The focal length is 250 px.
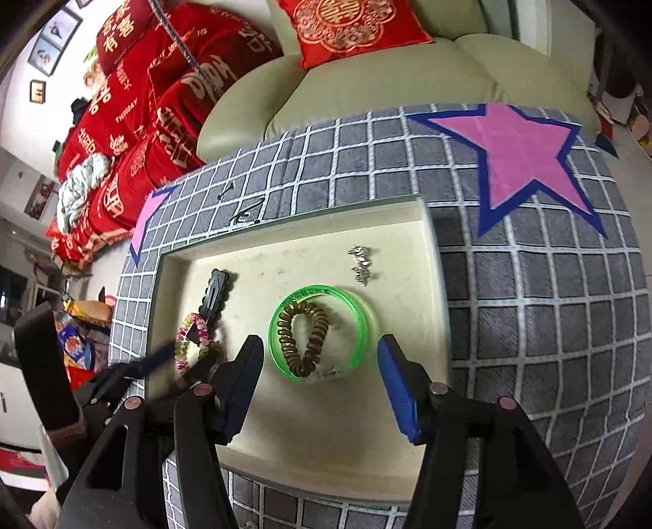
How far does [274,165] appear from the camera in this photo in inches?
10.89

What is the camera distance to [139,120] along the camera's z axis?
101.5cm

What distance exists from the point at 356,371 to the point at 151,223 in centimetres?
42.6

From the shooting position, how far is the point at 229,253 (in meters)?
0.259

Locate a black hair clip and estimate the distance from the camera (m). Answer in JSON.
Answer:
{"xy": [216, 291], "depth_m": 0.238}

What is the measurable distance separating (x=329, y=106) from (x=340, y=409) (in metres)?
0.531

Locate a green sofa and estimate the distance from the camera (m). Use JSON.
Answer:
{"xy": [367, 81], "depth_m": 0.427}

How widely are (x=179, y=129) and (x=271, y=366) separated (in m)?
0.836

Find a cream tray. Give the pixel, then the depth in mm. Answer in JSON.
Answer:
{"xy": [310, 456], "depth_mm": 163}

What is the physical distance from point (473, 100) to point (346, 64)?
39.4 cm

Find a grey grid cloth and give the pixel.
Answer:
[550, 309]

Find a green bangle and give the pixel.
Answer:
[361,322]

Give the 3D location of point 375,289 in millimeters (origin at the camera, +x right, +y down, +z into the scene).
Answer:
(42, 9, 188)

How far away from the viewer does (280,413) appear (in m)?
0.184

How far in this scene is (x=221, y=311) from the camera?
23.8cm

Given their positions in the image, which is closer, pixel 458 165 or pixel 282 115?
pixel 458 165

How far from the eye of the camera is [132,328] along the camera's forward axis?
1.025 ft

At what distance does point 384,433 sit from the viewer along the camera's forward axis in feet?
0.496

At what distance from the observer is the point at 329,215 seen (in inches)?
7.52

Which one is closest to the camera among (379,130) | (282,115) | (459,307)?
(459,307)

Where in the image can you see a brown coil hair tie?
[304, 338]

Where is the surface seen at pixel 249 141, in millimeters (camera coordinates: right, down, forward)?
(-160, -312, 496)

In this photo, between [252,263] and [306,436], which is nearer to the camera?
[306,436]
